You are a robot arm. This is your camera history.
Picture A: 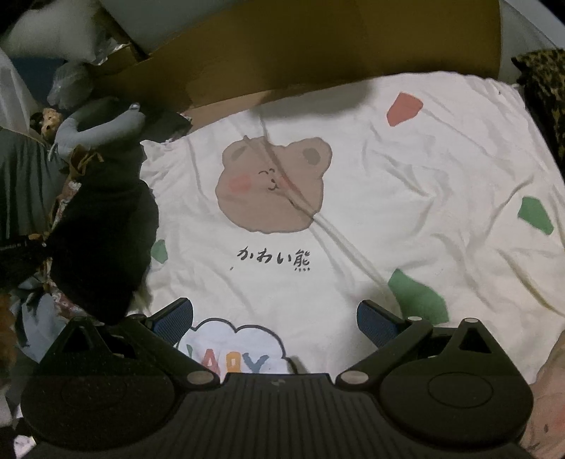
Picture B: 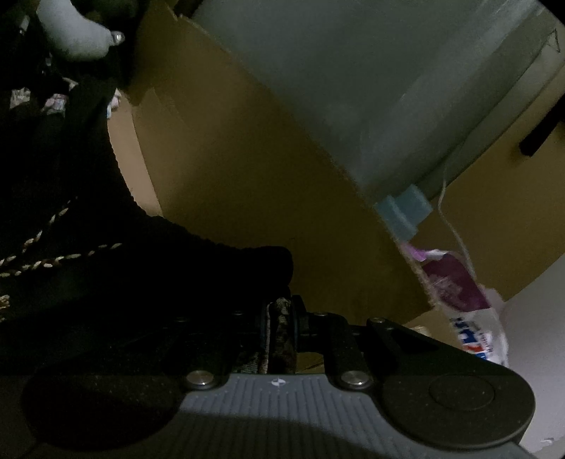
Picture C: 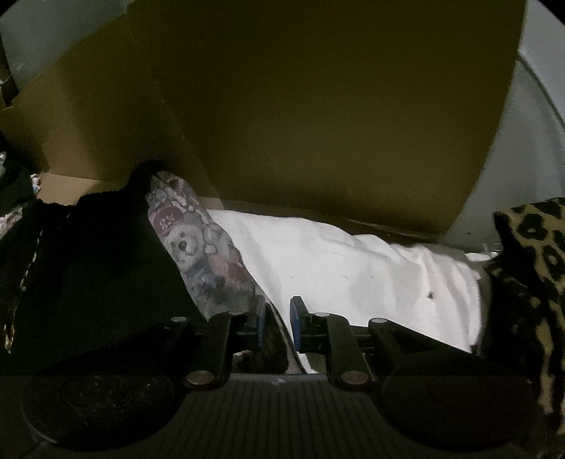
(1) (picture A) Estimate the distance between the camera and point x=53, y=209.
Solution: ~48.9 cm.
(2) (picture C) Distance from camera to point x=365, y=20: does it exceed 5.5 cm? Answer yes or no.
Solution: Yes.
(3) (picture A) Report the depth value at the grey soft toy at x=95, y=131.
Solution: ~48.4 cm.
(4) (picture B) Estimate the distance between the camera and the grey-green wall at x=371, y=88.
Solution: ~20.6 cm.
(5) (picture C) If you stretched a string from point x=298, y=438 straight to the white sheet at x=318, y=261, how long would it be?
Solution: ~14.6 cm.
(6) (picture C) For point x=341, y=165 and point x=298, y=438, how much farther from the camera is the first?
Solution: ~13.9 cm.
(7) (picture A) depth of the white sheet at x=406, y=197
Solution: ~27.3 cm.
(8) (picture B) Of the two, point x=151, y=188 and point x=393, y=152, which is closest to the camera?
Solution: Point x=393, y=152.
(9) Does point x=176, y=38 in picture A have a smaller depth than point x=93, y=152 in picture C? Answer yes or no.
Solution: No.
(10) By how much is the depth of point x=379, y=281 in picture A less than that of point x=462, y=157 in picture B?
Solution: 10.1 cm.
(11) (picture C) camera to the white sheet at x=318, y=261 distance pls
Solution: ~18.0 cm.
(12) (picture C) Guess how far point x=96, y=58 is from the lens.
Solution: ~17.0 cm.
